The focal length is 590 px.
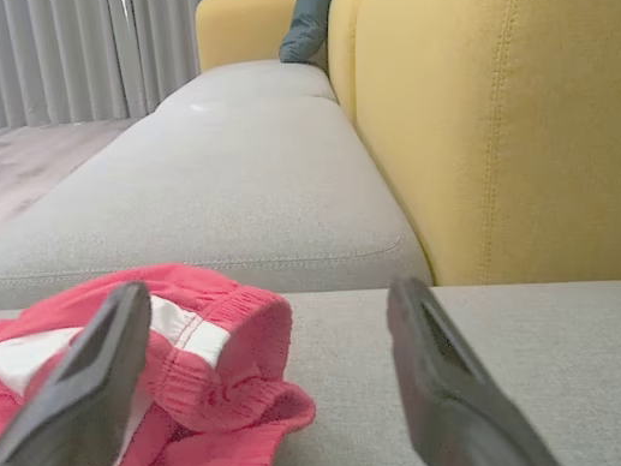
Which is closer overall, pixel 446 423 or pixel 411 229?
pixel 446 423

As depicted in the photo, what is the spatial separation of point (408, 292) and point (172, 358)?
0.449 feet

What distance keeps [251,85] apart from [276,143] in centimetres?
90.9

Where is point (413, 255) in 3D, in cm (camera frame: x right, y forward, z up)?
(11.7, 69.1, -2.6)

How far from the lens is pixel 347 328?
1.332ft

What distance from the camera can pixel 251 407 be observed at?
0.253 meters

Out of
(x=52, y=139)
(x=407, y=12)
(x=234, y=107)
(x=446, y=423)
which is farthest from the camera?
(x=52, y=139)

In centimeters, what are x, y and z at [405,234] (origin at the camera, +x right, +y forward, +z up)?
(11.1, 71.4, -0.3)

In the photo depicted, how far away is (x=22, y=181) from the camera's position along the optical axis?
2412 mm

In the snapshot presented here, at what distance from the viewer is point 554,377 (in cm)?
34.2

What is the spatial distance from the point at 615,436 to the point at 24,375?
0.892ft

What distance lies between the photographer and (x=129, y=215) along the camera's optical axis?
728 millimetres

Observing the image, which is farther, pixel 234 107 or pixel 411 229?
pixel 234 107

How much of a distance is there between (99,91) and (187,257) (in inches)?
137.38

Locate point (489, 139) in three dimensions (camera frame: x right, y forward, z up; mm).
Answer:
(166, 570, 87)

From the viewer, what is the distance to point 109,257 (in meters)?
0.652

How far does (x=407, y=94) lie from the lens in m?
0.840

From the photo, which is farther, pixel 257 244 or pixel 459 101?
pixel 257 244

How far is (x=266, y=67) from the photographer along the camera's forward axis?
2.394 m

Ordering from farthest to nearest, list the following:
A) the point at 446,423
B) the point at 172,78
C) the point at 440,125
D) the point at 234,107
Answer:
1. the point at 172,78
2. the point at 234,107
3. the point at 440,125
4. the point at 446,423

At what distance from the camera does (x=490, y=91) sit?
556 mm

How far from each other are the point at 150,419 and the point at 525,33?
0.454 m

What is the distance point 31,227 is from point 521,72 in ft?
1.933
